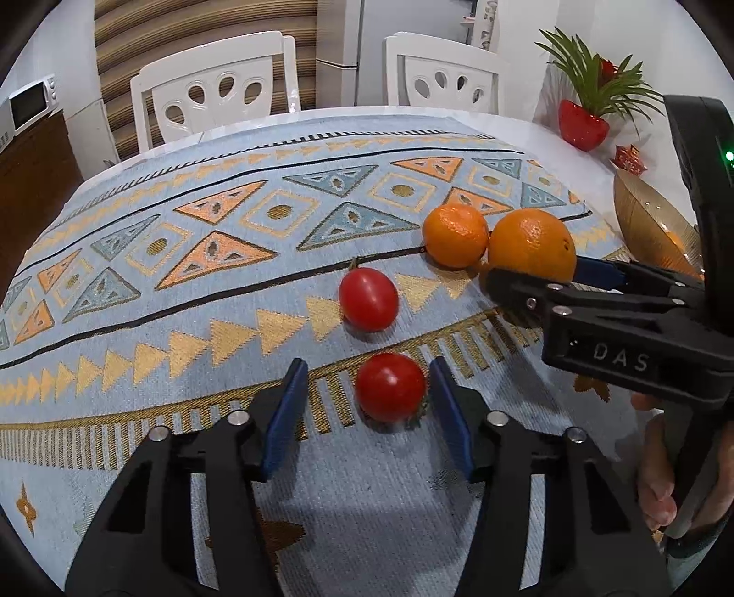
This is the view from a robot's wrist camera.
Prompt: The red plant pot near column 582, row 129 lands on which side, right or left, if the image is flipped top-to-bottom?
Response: right

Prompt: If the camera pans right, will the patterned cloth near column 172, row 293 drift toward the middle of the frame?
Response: no

